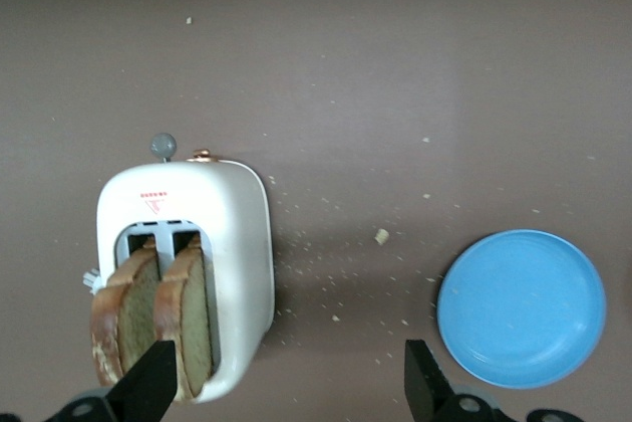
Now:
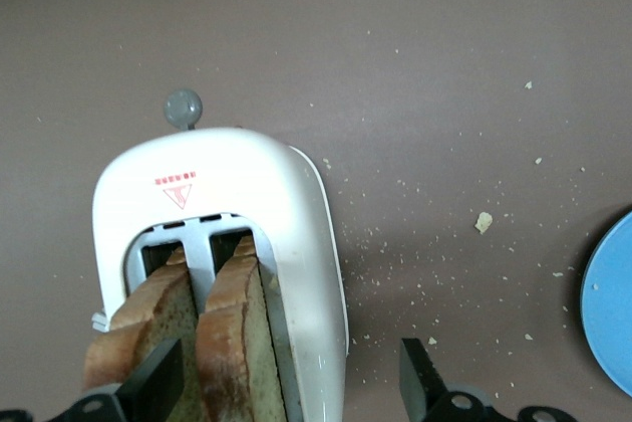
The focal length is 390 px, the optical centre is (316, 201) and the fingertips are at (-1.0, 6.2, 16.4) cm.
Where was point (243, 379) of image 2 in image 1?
[178, 319]
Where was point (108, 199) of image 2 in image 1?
[109, 202]
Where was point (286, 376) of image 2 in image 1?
[213, 324]
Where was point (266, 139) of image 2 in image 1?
[215, 175]
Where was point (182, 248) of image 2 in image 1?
[154, 238]
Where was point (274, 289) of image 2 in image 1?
[210, 270]
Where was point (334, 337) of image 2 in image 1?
[247, 303]
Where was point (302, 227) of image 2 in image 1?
[232, 234]
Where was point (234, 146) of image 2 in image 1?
[193, 178]
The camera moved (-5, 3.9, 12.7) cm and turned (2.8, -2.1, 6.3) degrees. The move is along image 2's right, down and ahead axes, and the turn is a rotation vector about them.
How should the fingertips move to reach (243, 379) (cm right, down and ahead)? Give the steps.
Same point in image 1: (178, 319)
Lens distortion: small
Corrected for the turn = (178, 319) rotated by (-2.8, 2.1, -6.3) degrees = (206, 352)
Disparity in x = 206 - 243 = -37 px
Pixels from centre = 206 - 316 = -110 px
Depth = (focal length * move right - pixels from centre * move ahead) / disparity = (390 * (-5) - (-110) * 12.7) / (-37) = (-1950 - (-1397)) / (-37) = -553 / (-37) = 14.9 cm
Right of the camera = (x - centre x) * depth / focal length = (243 - 316) * 14.9 / 390 = -2.8 cm
Down from the camera = (y - centre y) * depth / focal length = (379 - 201) * 14.9 / 390 = 6.8 cm
From the fingertips = (right, down, depth) - fingertips = (-2.8, 6.8, 14.9) - (-1.0, 6.2, 16.4) = (-1.8, 0.6, -1.5) cm
Between the fingers? yes
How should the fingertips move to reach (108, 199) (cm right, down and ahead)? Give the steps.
Same point in image 1: (109, 202)
Lens distortion: small
Corrected for the turn = (109, 202) rotated by (-2.8, 2.1, -6.3) degrees = (129, 242)
Disparity in y = 242 - 199 = 43 px
Pixels from centre = 242 - 201 = 41 px
Depth = (focal length * move down - pixels from centre * move ahead) / disparity = (390 * 3.9 - 41 * 12.7) / 43 = (1521 - 520.7) / 43 = 1000.3 / 43 = 23.3 cm
Right of the camera = (x - centre x) * depth / focal length = (108 - 316) * 23.3 / 390 = -12.4 cm
Down from the camera = (y - centre y) * depth / focal length = (199 - 201) * 23.3 / 390 = -0.1 cm
From the fingertips = (right, down, depth) - fingertips = (-12.4, -0.1, 23.3) - (-1.0, 6.2, 16.4) = (-11.4, -6.3, 6.9) cm
Between the fingers? no
